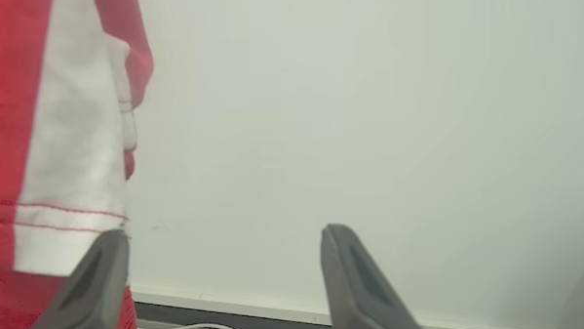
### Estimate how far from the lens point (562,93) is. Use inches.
Its depth is about 22.9 in.

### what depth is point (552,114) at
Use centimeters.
Close to 59.3 cm.

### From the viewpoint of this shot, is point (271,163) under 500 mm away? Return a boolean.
false

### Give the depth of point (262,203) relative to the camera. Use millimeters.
It's about 745 mm away.

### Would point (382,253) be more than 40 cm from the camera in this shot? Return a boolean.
true

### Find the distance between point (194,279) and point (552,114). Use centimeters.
About 59.5 cm apart.

